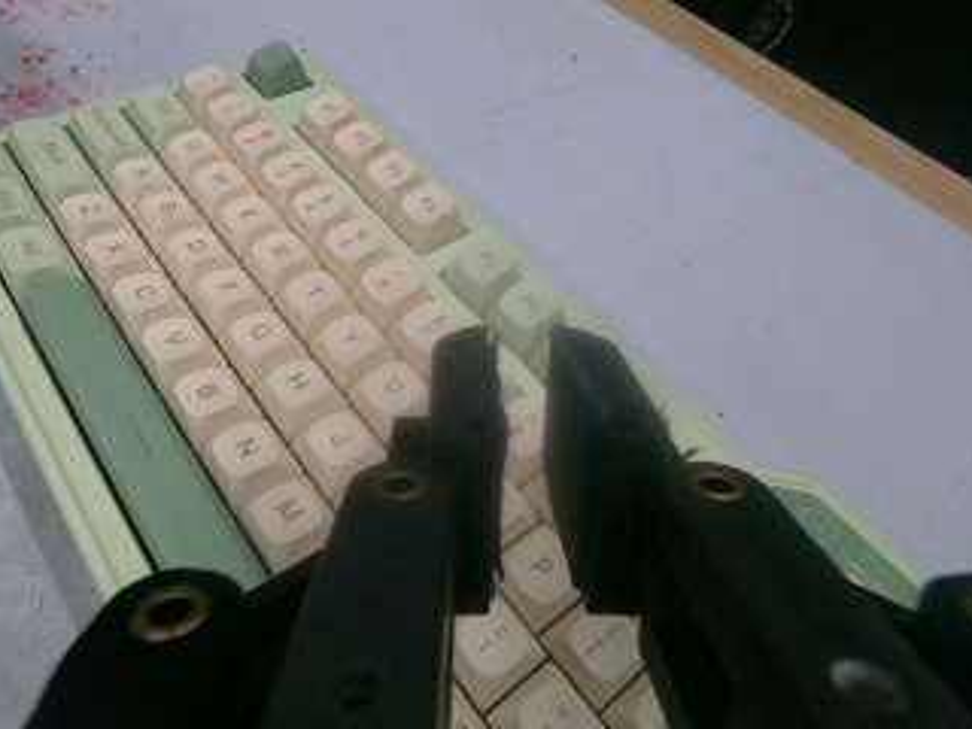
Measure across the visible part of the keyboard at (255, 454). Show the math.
True size ~ 13.6 cm
Opposite edges: (77, 539), (577, 302)
Apparent size = sqrt((577 - 77)**2 + (539 - 302)**2) = 553 px
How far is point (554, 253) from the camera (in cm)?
25.8
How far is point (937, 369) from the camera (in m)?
0.252
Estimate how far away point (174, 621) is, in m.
0.060
